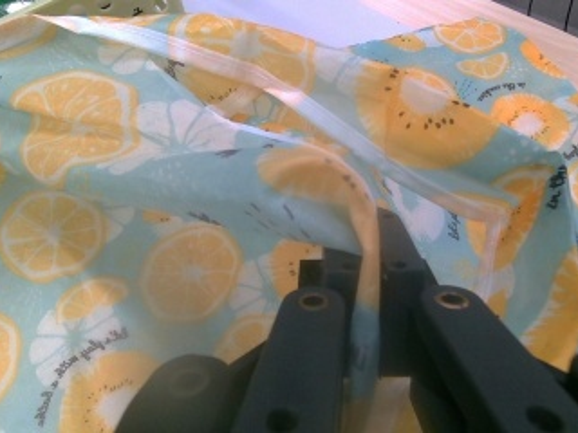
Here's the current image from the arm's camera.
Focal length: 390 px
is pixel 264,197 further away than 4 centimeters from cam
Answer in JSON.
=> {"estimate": true}
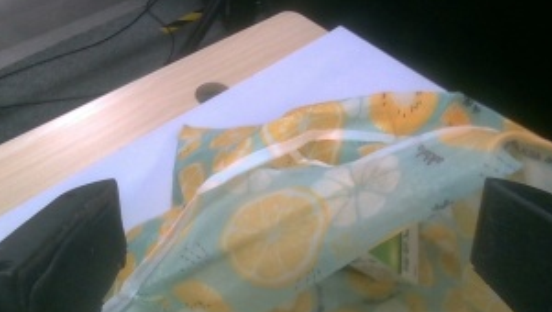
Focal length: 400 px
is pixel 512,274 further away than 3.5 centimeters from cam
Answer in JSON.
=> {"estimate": true}
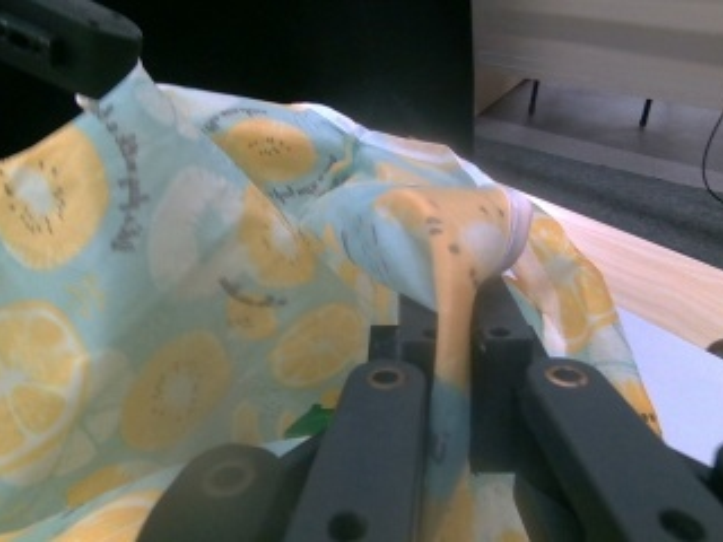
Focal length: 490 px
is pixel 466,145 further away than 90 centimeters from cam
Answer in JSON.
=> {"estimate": true}
